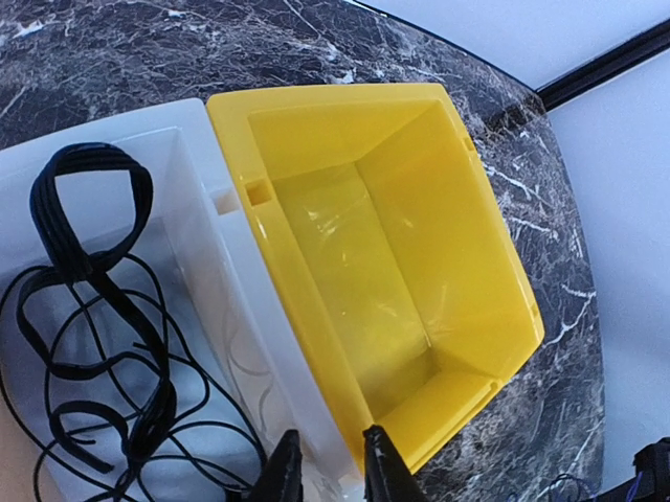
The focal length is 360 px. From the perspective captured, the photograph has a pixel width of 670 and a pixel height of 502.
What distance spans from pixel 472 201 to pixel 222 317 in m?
0.13

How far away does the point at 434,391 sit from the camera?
0.607 ft

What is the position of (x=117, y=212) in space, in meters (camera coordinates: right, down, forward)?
(-0.084, -0.016, 0.127)

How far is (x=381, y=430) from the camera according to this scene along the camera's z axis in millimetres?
87

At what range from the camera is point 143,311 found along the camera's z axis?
0.469 feet

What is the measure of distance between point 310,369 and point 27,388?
0.13 m

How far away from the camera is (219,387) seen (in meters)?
0.15

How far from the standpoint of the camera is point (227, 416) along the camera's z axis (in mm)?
150

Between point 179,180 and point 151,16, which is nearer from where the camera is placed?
point 179,180

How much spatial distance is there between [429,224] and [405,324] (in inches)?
2.39

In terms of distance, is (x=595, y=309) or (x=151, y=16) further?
(x=595, y=309)

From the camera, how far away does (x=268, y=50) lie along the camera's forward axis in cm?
21.2

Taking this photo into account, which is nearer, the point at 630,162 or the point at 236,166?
the point at 236,166

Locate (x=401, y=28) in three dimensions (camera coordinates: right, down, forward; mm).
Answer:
(72, -215, 294)

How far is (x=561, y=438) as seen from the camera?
284mm

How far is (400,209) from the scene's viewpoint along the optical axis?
0.20 meters

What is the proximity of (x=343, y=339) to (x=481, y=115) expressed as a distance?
0.27m
